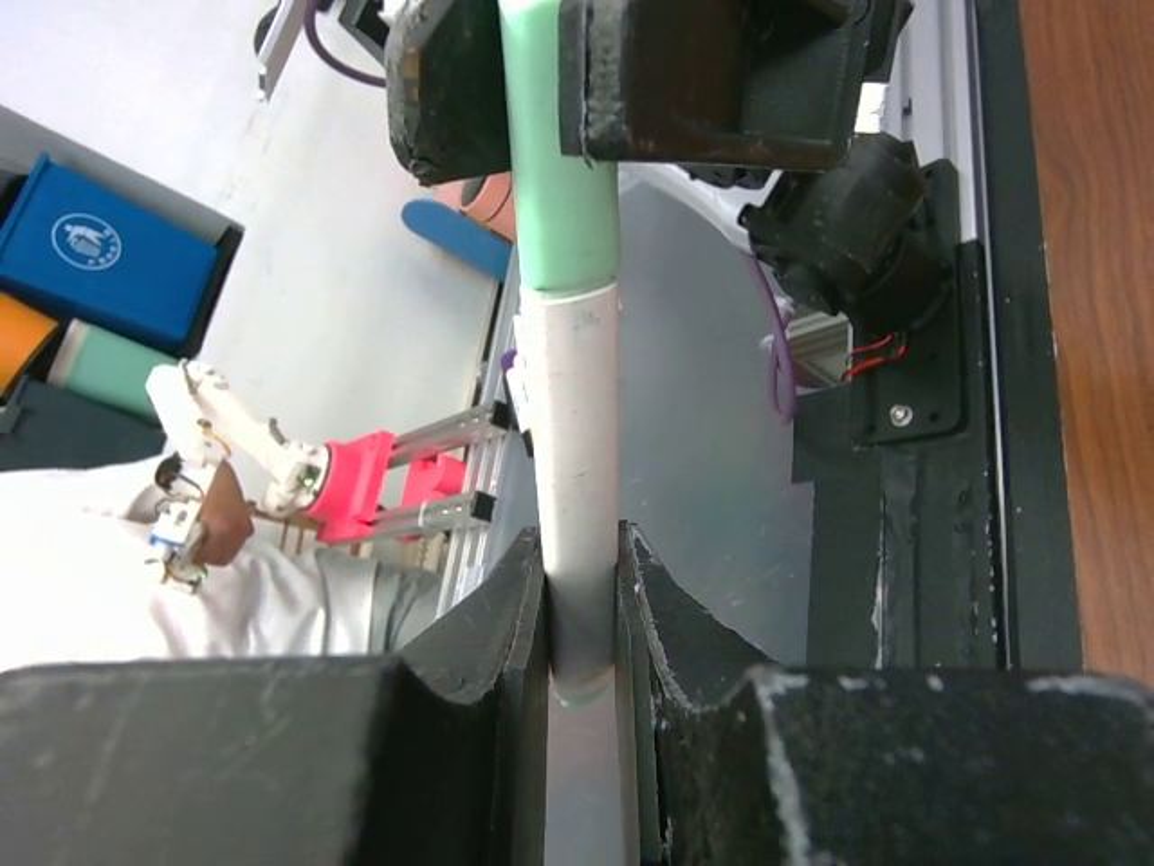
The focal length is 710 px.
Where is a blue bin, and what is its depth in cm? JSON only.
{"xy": [109, 253], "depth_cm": 193.1}
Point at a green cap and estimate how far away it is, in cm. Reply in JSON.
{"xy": [559, 163], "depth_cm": 7.7}
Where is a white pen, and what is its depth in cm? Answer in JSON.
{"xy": [581, 433], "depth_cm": 9.9}
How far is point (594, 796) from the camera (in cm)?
51.9
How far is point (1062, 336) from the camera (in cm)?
38.9
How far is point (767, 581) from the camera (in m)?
0.48
